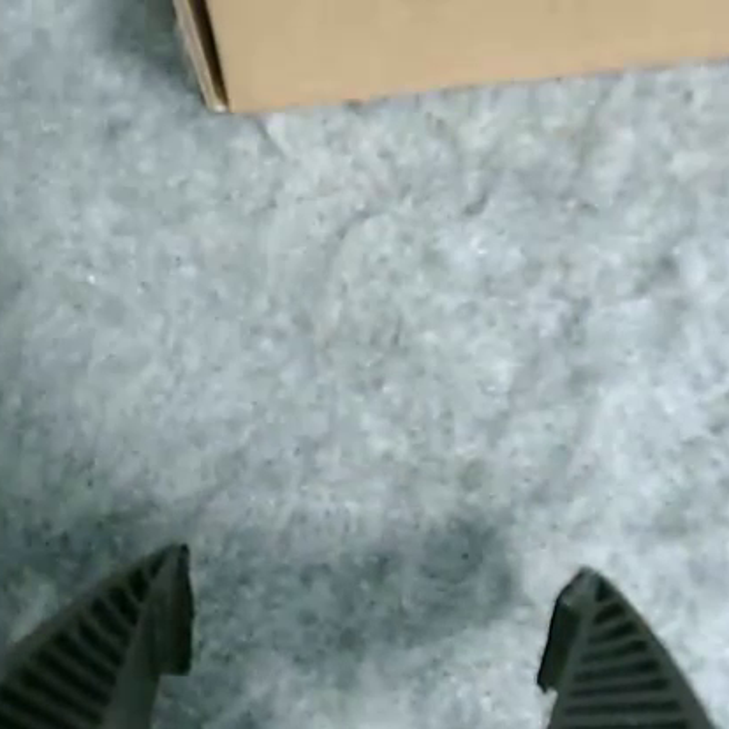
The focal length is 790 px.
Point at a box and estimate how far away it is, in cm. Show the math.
Position in the image: (261, 53)
Opposite edges: (191, 56), (728, 56)
Size in pixels = 728 - 191 = 537 px
Physical size: about 9.5 cm
Depth = focal length * physical size / size in pixels = 790 * 9.5 / 537 = 14.0 cm
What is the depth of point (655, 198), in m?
0.140
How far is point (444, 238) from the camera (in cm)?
14.2
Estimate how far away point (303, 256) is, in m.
0.143
